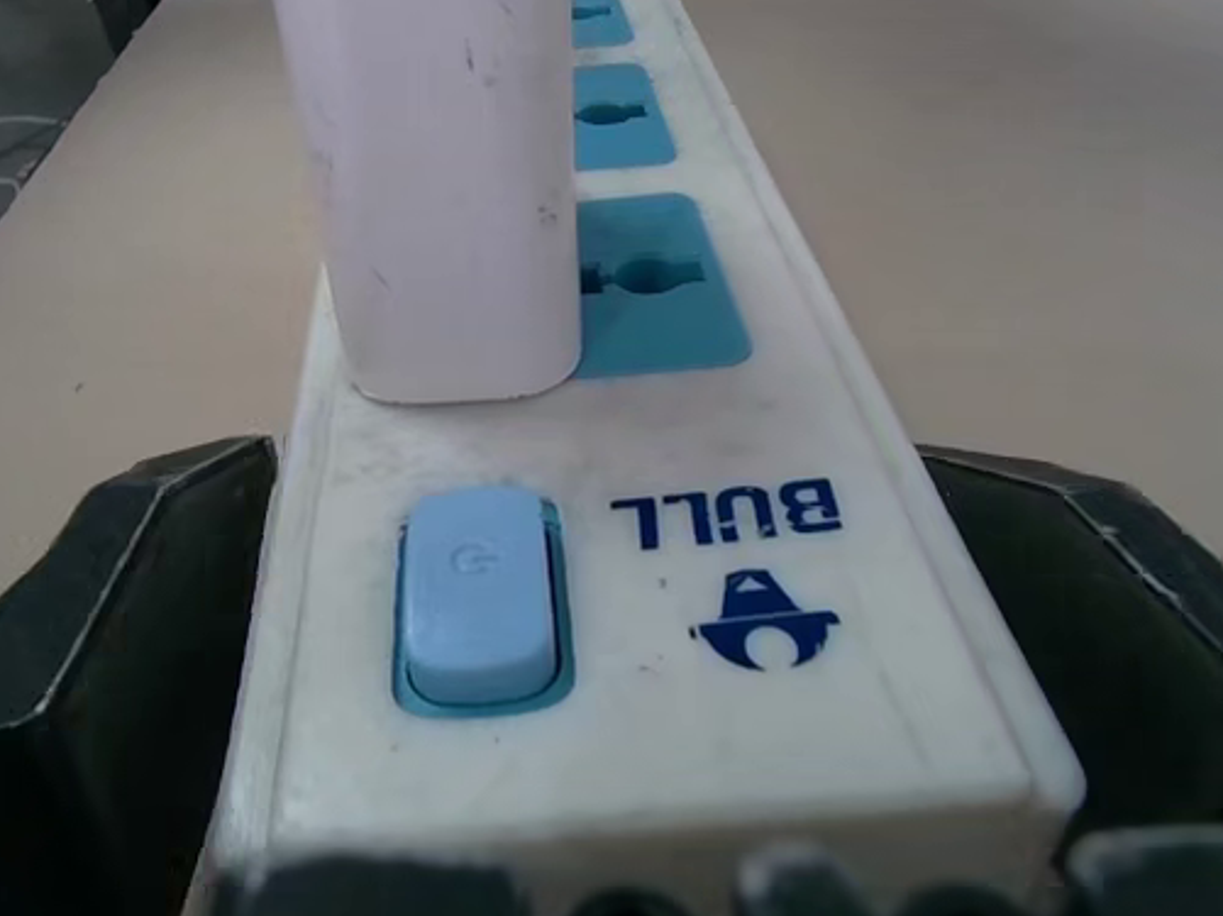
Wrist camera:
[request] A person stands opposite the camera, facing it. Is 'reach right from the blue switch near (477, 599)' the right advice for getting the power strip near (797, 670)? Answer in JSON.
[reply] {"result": "no"}
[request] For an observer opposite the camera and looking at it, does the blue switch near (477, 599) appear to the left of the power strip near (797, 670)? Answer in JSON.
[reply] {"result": "no"}
